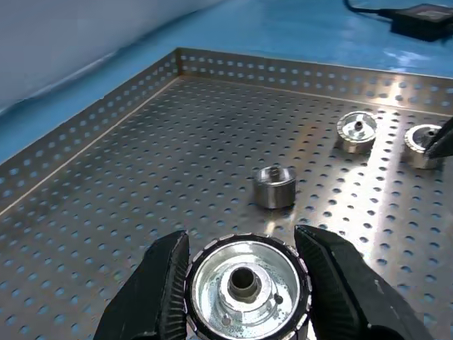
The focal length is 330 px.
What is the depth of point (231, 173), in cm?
29.5
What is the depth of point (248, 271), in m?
0.083
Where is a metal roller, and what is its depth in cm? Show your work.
Position in the image: (248, 283)
Opposite edges: (186, 304), (310, 304)
Span in pixels = 310 - 186 = 124 px
Physical span ~ 3.1 cm
Distance = focal length * physical span / span in pixels = 330 * 3.1 / 124 = 8.2 cm
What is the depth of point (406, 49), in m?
0.451
